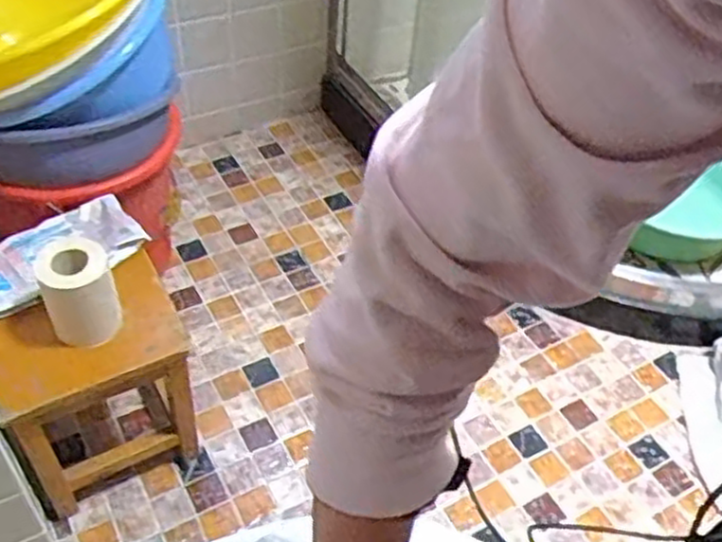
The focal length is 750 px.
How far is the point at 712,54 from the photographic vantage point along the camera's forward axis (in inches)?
8.27

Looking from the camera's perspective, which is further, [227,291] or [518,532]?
[227,291]

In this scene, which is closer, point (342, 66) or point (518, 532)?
point (518, 532)

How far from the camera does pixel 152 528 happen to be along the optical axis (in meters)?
1.06

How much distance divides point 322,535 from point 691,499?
2.755 ft

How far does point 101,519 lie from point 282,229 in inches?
25.87

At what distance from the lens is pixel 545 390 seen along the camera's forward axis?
1.24 meters

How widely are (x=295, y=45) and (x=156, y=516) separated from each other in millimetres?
1060

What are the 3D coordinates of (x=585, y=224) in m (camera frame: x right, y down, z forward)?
(0.083, -0.017, 0.279)

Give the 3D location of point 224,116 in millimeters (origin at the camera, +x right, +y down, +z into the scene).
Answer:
(-306, -347, 1680)

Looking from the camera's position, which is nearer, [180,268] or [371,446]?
[371,446]

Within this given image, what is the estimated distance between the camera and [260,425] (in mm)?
1187

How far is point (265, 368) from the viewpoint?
1.26m

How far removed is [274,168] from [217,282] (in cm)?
36.4

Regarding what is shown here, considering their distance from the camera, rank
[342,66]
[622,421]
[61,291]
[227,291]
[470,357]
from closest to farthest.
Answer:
[470,357] → [61,291] → [622,421] → [227,291] → [342,66]

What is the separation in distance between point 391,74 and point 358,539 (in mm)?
1524

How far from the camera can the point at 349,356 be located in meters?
0.36

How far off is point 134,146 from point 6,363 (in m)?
0.38

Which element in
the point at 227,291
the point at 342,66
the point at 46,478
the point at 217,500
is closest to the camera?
the point at 46,478

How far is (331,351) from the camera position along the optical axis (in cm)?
37.1

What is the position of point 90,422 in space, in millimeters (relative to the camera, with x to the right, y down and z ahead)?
(-426, 238, 1183)

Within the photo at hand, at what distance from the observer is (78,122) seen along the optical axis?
1023 mm

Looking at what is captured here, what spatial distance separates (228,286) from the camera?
140.0cm
